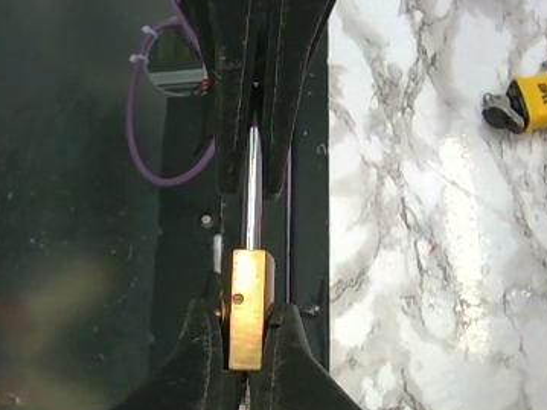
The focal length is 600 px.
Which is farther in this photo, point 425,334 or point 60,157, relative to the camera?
point 60,157

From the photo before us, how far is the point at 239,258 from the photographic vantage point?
0.13 m

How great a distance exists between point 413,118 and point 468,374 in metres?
0.24

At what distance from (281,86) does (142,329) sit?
1.471 ft

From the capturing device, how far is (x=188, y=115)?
607 millimetres

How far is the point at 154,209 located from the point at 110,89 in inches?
5.87

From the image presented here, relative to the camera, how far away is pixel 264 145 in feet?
0.47

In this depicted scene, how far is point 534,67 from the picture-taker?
561 mm

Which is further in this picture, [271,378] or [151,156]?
[151,156]

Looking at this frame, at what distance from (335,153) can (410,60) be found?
0.12 meters

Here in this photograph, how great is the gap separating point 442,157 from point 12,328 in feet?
1.43

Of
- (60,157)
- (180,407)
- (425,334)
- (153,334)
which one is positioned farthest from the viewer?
(60,157)

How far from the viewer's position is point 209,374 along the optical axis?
0.10 m

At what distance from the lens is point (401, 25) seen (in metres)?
0.60

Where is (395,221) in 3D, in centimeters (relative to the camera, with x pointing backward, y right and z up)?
(-53.5, 10.9, -1.5)

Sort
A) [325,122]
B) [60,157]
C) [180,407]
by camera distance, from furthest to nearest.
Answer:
1. [60,157]
2. [325,122]
3. [180,407]

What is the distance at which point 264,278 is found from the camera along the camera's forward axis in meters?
0.13

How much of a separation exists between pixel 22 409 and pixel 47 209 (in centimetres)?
19.3

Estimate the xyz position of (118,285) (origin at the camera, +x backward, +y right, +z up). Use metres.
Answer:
(-0.561, -0.146, -0.076)

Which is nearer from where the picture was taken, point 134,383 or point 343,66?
point 134,383

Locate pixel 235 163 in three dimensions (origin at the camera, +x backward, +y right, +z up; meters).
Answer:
(-0.143, -0.009, 0.010)

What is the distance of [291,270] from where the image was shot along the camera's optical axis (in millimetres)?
540

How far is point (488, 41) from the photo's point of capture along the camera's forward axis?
1.897 ft
